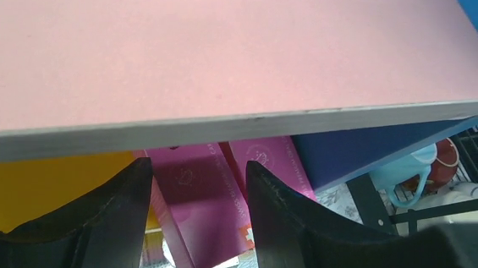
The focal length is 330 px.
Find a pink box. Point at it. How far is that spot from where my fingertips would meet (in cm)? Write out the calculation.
Where the fingertips would meet: at (197, 166), depth ≈ 14.9 cm
Pink box: at (200, 208), depth ≈ 14.8 cm
Ahead = object depth - fingertip depth = 14.8 - 14.9 = -0.1 cm
Right of the fingertips ≈ 0.1 cm
Down from the fingertips ≈ 1.9 cm
Straight-line distance = √(ahead² + right² + down²) = √((-0.1)² + 0.1² + 1.9²) = 1.9 cm
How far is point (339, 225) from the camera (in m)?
0.076
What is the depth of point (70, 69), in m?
0.053
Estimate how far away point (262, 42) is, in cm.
6.8
